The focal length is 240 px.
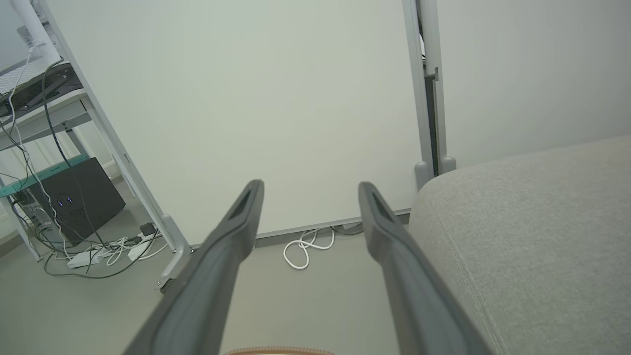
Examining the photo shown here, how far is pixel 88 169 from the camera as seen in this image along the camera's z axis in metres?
1.796

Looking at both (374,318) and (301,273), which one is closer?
(374,318)

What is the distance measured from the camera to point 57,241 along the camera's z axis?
1.516 m

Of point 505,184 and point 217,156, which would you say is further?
point 217,156

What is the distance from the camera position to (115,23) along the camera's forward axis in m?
0.657

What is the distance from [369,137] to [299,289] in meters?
0.515

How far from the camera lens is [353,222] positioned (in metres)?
0.928

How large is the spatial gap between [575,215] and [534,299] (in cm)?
12.6

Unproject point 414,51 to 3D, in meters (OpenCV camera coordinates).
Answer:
(0.260, -0.322, 0.611)

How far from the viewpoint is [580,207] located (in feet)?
0.863

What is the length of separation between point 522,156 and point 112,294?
145.1cm

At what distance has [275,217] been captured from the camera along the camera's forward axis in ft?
2.936

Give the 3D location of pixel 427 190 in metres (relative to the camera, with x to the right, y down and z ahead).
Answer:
(0.215, 0.026, 0.450)

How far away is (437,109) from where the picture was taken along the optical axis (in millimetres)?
667

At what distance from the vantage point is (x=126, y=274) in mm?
1086

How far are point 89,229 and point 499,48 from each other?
242.7cm

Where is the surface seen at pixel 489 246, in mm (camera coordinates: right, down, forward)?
(207, 83, 277)

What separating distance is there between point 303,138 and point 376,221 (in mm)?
680

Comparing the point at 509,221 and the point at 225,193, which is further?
the point at 225,193

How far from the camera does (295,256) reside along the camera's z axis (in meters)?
0.886

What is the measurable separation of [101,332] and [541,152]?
1.360 meters

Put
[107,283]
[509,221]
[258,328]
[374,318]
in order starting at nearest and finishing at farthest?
[509,221], [374,318], [258,328], [107,283]

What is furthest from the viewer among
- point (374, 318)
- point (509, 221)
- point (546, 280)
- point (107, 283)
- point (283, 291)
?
point (107, 283)
